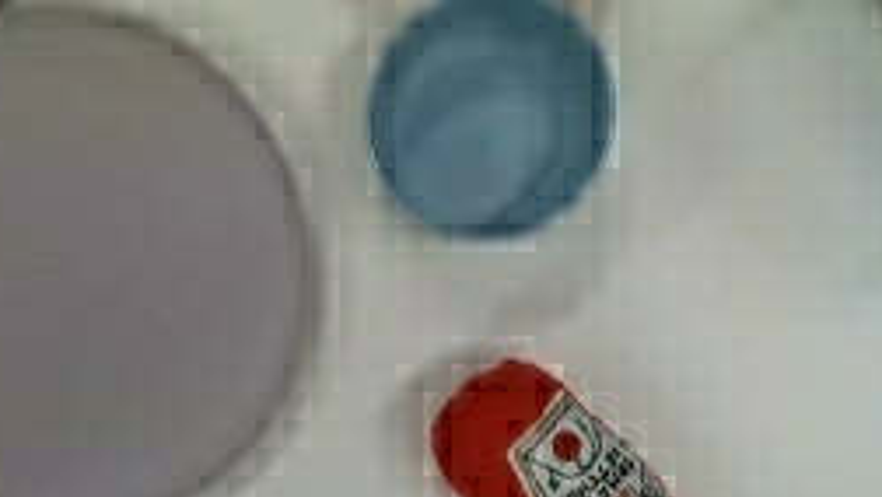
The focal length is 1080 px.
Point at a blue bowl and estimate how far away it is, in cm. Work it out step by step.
Pixel: (491, 96)
Edges: (369, 119), (614, 119)
Span in the image = 614 − 369 = 245 px
Physical span ≈ 10.9 cm
Depth = focal length × physical span ÷ span in the image = 1080 × 10.9 ÷ 245 = 48.0 cm
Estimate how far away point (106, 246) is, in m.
0.458
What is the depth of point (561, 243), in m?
0.493
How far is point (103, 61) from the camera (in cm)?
45.3
